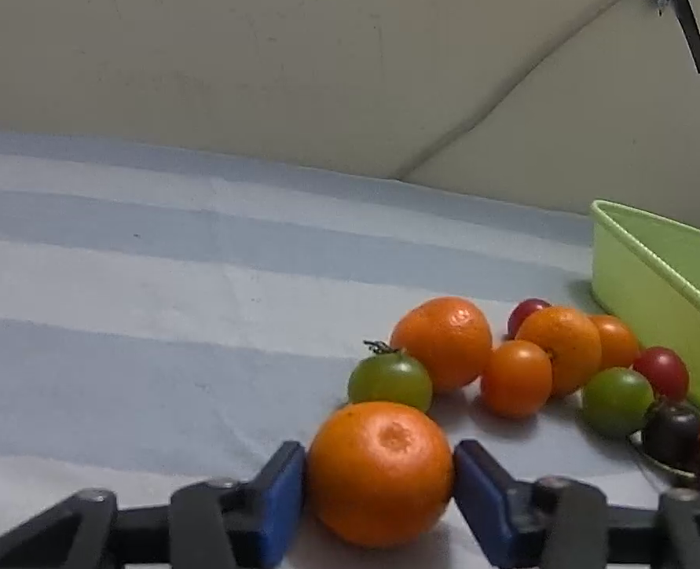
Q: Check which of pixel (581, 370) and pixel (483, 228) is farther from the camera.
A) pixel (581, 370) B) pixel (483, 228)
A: B
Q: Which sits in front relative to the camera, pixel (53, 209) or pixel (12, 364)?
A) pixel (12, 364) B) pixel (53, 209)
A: A
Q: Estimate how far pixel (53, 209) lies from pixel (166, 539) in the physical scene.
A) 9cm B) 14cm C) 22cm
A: C
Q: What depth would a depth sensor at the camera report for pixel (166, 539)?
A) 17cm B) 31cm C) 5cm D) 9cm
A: D
